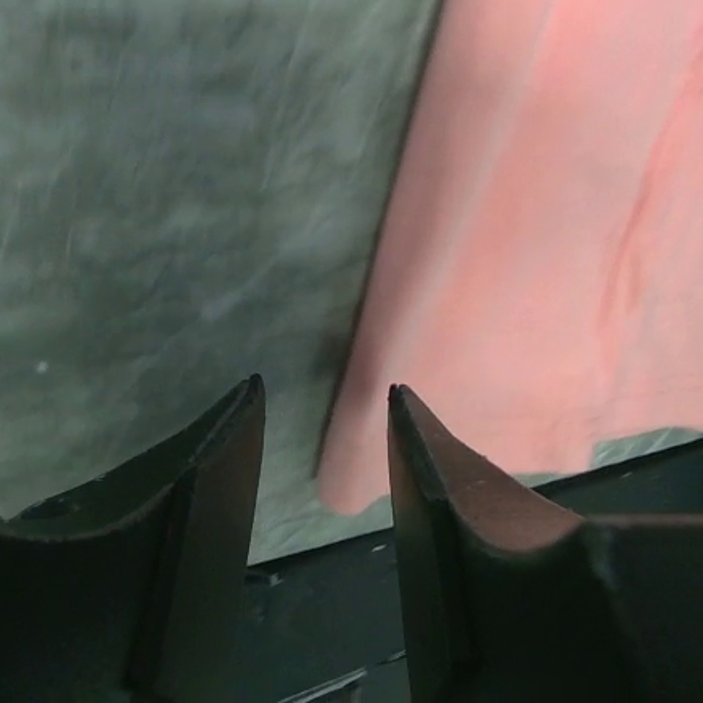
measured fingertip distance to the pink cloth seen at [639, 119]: 13.8 centimetres.
